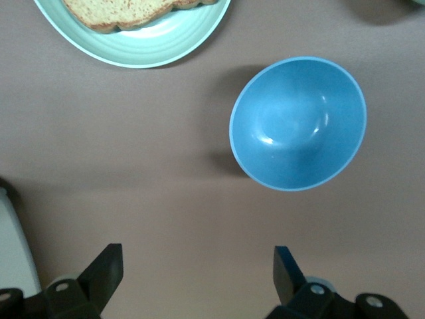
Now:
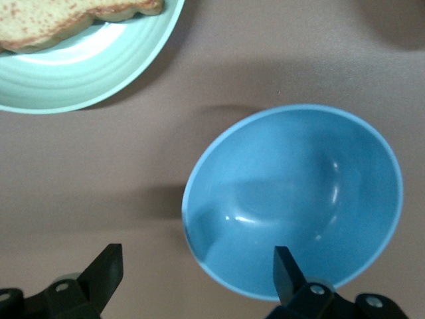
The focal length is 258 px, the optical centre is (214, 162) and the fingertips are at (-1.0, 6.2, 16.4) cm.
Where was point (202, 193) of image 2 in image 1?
[239, 120]
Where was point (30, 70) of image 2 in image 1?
[129, 42]
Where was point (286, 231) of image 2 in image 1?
[292, 148]
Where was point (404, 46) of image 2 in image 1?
[374, 22]
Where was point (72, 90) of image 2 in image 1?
[153, 54]
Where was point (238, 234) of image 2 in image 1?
[260, 150]
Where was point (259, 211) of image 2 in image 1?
[273, 134]
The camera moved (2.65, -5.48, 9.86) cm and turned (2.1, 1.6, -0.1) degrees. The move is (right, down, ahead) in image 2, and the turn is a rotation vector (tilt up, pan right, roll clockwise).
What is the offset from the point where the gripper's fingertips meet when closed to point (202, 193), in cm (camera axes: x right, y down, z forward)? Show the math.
Same point in image 1: (239, 120)
Lens distortion: small
With the camera's turn undone = (239, 120) rotated by (-2.1, -1.6, 0.1) degrees = (232, 130)
Shift in y = 130 - 193 = -63 px
Pixels from centre = 130 - 162 = -32 px
Depth = (focal length · move down - pixels from centre · move ahead) / shift = (258 · (-5.48) - (-32) · 9.86) / (-63) = (-1413.84 - (-315.52)) / (-63) = -1098.32 / (-63) = 17.4 cm
Right of the camera = (x - centre x) · depth / focal length = (202 - 214) · 17.4 / 258 = -0.8 cm
Down from the camera = (y - centre y) · depth / focal length = (193 - 162) · 17.4 / 258 = 2.1 cm
From the fingertips = (right, down, depth) - fingertips = (-0.8, 2.1, 17.4) - (-1.0, 6.2, 16.4) = (0.2, -4.1, 1.0) cm
Between the fingers? no
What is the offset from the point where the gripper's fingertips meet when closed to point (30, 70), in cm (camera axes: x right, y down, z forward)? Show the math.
Same point in image 1: (129, 42)
Lens distortion: small
With the camera's turn undone = (129, 42) rotated by (-2.1, -1.6, 0.1) degrees = (123, 52)
Shift in x = 123 - 30 = 93 px
Pixels from centre = 123 - 214 = -91 px
Depth = (focal length · move right - pixels from centre · move ahead) / shift = (258 · 2.65 - (-91) · 9.86) / 93 = (683.7 - (-897.26)) / 93 = 1580.96 / 93 = 17.0 cm
Right of the camera = (x - centre x) · depth / focal length = (30 - 214) · 17.0 / 258 = -12.1 cm
Down from the camera = (y - centre y) · depth / focal length = (70 - 162) · 17.0 / 258 = -6.1 cm
From the fingertips = (right, down, depth) - fingertips = (-12.1, -6.1, 17.0) - (-1.0, 6.2, 16.4) = (-11.1, -12.3, 0.6) cm
Between the fingers? no
